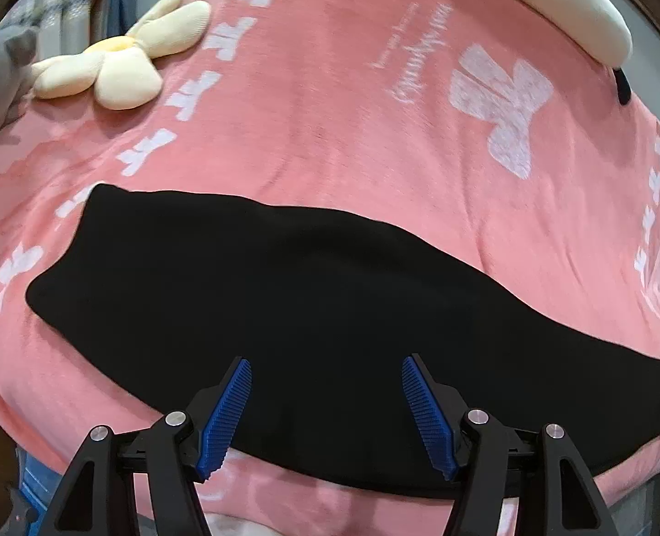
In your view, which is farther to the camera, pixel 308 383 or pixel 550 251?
pixel 550 251

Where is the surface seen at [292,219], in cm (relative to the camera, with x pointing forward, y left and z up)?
(25.1, 3.3, 4.3)

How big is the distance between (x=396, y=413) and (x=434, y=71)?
0.551 metres

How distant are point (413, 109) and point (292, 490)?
536mm

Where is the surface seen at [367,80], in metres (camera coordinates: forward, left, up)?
(0.416, -0.066, 0.329)

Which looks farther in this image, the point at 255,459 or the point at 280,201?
the point at 280,201

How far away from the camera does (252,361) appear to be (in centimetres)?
17.5

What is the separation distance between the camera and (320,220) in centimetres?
25.2

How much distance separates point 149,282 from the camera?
0.196m

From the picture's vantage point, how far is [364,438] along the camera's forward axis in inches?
6.07

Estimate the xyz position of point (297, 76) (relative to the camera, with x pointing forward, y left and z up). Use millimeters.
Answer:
(408, 54, 333)

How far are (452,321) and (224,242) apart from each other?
0.202 meters

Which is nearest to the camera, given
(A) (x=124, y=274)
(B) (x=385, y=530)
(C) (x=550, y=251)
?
(B) (x=385, y=530)

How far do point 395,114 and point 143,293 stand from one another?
17.62 inches

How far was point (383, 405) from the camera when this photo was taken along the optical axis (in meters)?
0.168

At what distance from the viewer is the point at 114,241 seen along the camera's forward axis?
0.211m

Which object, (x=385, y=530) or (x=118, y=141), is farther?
(x=118, y=141)

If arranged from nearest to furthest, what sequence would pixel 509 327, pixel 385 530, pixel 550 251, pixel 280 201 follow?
pixel 385 530 < pixel 509 327 < pixel 280 201 < pixel 550 251

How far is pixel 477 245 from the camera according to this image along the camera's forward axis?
0.384 metres

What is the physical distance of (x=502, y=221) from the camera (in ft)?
1.352

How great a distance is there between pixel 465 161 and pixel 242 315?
1.461 ft

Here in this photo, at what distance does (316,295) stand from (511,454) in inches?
6.54

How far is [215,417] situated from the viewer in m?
0.074
